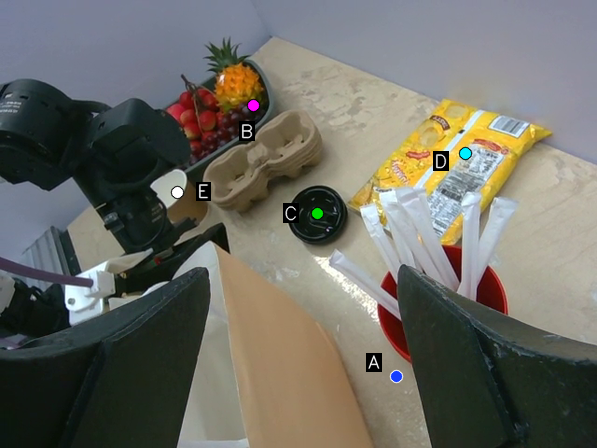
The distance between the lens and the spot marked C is 57 centimeters.
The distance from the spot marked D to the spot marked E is 46 centimeters.
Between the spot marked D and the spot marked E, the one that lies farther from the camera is the spot marked E.
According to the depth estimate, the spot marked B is 70 centimeters from the camera.
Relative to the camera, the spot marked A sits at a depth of 43 centimeters.
